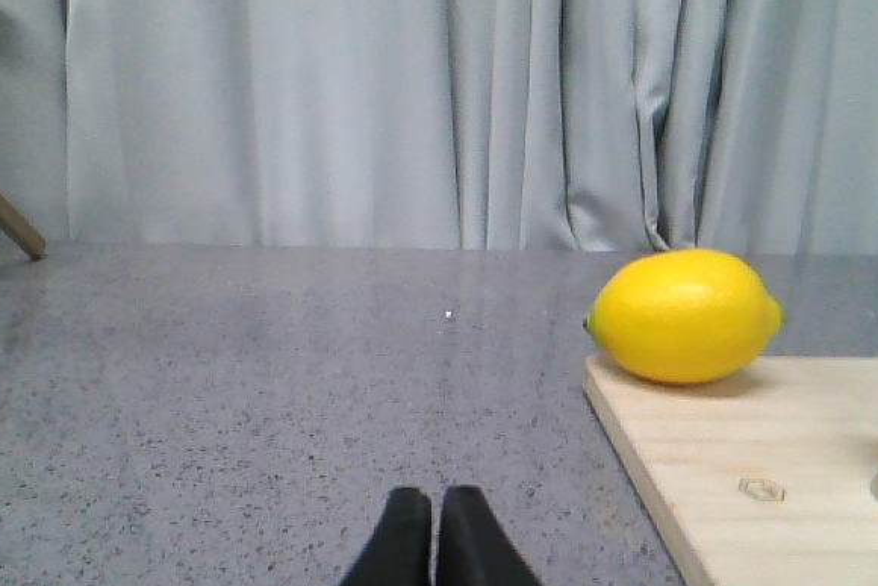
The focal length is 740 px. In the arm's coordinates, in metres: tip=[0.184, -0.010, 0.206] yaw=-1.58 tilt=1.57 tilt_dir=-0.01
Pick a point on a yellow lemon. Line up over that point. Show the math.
Yellow lemon: at (683, 317)
Spot straight below the gripper: below the picture
Gap right in the picture ≈ 0.121 m
Gap up in the picture ≈ 0.231 m
Picture right, in the arm's axes = (cos(yaw), sin(yaw)) = (cos(-1.58), sin(-1.58)) = (-0.009, -1.000)
Picture up, in the arm's axes = (-sin(yaw), cos(yaw)) = (1.000, -0.009)
Move = gap right · picture right + gap up · picture up = 0.121 · (-0.009, -1.000) + 0.231 · (1.000, -0.009) = (0.230, -0.123) m
New position = tip + move = (0.184, -0.010) + (0.230, -0.123) = (0.414, -0.133) m
Distance to move = √(0.230² + (-0.123)²) = 0.261 m
Lined up already (within 0.02 m)? 0.261 ≥ 0.02, so no
